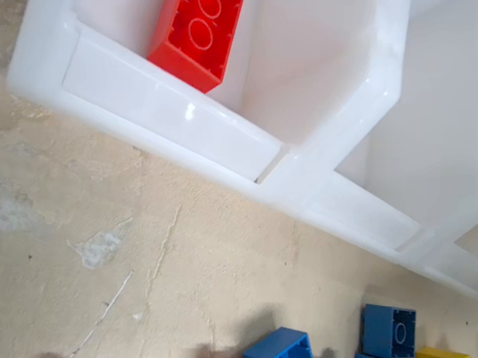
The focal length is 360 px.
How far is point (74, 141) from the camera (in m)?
0.156
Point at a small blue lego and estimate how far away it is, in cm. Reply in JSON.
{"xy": [390, 323], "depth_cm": 24.0}
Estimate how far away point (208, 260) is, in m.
0.191
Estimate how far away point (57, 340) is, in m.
0.148
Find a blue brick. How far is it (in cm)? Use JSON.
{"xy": [279, 357], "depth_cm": 18.4}
